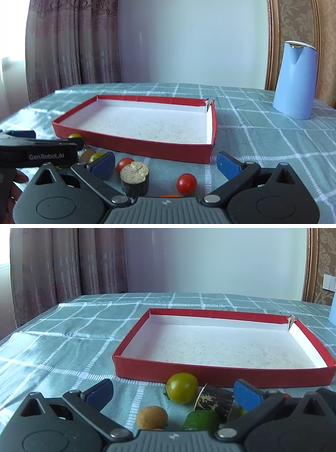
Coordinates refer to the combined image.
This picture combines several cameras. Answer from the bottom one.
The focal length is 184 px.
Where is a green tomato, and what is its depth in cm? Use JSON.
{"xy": [182, 388], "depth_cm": 18.3}
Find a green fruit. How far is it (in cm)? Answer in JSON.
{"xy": [201, 420], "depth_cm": 14.0}
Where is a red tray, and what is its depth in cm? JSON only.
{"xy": [228, 376], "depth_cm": 20.3}
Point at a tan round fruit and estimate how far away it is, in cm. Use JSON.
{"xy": [152, 417], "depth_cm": 15.1}
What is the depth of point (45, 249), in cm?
64.2
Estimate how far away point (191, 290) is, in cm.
120.6
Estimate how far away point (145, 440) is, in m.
0.057
